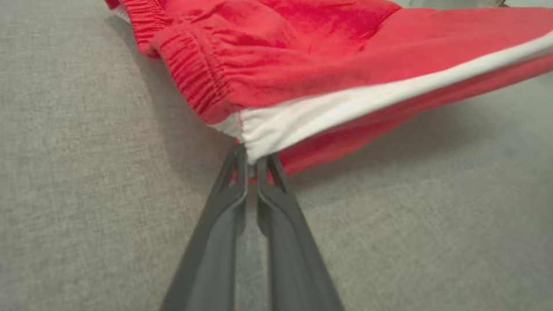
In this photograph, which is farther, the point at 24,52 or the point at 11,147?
the point at 24,52

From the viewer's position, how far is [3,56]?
0.13m

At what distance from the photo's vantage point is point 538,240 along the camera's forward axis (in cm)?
19.2

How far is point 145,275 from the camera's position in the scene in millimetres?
97

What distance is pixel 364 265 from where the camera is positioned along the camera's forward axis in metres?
0.13

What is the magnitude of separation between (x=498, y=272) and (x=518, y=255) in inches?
1.03

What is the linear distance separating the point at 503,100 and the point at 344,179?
266 mm

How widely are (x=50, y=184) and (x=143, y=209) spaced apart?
0.04m

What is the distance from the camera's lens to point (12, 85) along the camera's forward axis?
0.12m

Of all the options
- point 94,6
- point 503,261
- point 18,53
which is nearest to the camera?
point 18,53

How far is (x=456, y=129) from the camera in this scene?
23.5cm

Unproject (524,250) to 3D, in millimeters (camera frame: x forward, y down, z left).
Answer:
(181, 56, -145)

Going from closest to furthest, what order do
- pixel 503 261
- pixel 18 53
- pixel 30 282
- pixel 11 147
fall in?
pixel 30 282 < pixel 11 147 < pixel 18 53 < pixel 503 261

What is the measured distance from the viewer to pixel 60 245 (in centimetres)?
9.2

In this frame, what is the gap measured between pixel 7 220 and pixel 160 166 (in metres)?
0.06

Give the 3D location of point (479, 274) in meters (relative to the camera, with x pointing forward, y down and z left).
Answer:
(0.155, 0.060, -0.102)

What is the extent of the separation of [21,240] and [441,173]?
8.60 inches

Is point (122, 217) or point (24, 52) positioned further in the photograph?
point (24, 52)

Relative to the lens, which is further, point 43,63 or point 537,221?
point 537,221

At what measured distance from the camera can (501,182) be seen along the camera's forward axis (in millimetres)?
213

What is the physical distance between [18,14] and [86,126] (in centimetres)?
12.6

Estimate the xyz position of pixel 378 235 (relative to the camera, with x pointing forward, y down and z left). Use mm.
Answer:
(145, 38, -49)

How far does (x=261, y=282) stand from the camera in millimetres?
111
